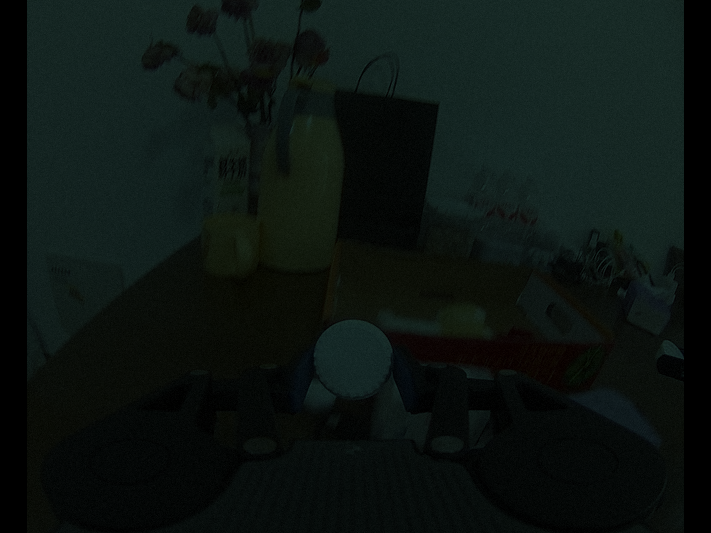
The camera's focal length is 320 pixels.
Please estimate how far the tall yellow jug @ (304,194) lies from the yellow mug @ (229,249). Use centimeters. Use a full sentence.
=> The direct distance between the tall yellow jug @ (304,194) and the yellow mug @ (229,249) works out to 14.3cm.
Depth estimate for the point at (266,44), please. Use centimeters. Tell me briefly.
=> The point at (266,44) lies at roughly 42.5cm from the camera.
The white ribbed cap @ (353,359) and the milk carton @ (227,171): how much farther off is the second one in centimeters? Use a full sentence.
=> The range offset of the milk carton @ (227,171) beyond the white ribbed cap @ (353,359) is 41.2cm.
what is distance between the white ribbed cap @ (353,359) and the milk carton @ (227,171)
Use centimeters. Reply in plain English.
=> Straight-line distance, the white ribbed cap @ (353,359) to the milk carton @ (227,171): 52.0cm.
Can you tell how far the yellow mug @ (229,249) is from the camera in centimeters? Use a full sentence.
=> Relative to the camera, the yellow mug @ (229,249) sits at a depth of 44.7cm.
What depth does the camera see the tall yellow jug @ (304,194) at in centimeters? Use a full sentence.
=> The picture puts the tall yellow jug @ (304,194) at a depth of 48.2cm.
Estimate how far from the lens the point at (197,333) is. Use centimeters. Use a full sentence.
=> The estimated depth of the point at (197,333) from the camera is 32.6cm.
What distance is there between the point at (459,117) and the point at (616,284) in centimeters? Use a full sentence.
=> The real-world distance between the point at (459,117) and the point at (616,284) is approximately 65.2cm.
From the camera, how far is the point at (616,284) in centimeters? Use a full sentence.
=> From the viewpoint of this photo, the point at (616,284) is 70.2cm away.
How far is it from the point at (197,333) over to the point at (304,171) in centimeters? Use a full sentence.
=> In the real scene, the point at (197,333) and the point at (304,171) are separated by 28.2cm, point to point.
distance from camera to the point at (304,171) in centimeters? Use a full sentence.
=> In this image, the depth of the point at (304,171) is roughly 46.9cm.
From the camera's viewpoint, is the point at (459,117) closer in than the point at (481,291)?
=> no
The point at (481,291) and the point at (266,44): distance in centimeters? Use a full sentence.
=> Measured in 3D, the distance from the point at (481,291) to the point at (266,44) is 54.5cm.
